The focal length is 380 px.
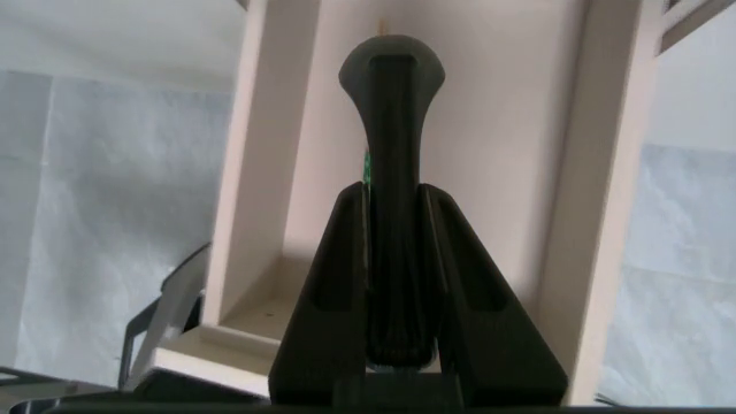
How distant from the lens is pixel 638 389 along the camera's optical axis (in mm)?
802

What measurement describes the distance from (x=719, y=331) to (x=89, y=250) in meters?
1.537

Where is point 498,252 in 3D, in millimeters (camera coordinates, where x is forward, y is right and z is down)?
(457, 161, 57)

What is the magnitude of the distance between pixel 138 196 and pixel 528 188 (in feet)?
3.240

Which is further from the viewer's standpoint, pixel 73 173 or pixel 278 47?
pixel 73 173

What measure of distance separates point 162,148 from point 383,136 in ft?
3.449

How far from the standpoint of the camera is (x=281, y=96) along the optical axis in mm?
422

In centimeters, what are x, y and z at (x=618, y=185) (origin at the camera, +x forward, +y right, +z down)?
(32.2, 21.7, -1.7)

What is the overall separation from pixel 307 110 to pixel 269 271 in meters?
0.212

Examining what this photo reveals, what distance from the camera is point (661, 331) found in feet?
2.589

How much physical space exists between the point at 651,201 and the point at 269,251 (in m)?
0.785

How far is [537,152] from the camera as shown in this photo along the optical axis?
45.8cm

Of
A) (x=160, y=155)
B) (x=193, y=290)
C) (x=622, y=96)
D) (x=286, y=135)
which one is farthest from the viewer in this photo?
(x=160, y=155)

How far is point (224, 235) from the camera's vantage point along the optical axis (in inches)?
14.08

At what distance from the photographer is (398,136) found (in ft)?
0.422

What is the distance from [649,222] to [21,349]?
66.59 inches

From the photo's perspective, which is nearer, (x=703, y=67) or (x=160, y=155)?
(x=703, y=67)

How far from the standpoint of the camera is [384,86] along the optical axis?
0.440ft

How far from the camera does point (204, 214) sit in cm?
98.3

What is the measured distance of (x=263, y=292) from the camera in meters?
0.462

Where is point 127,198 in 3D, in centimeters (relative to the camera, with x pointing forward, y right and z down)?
(102.4, -65.2, -2.1)

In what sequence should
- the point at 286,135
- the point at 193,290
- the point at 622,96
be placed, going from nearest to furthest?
the point at 622,96, the point at 286,135, the point at 193,290
